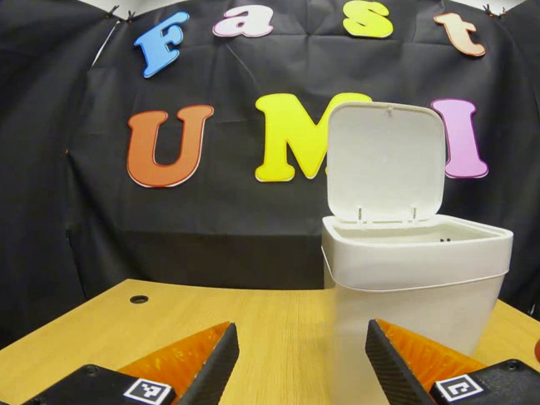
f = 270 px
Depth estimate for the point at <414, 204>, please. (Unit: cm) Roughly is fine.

33 centimetres

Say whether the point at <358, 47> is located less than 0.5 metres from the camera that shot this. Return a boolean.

False

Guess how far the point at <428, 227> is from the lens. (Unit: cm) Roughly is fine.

32 centimetres

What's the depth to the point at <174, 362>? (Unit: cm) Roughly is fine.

9 centimetres

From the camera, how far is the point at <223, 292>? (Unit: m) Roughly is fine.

0.63 metres

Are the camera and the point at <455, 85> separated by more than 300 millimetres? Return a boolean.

True

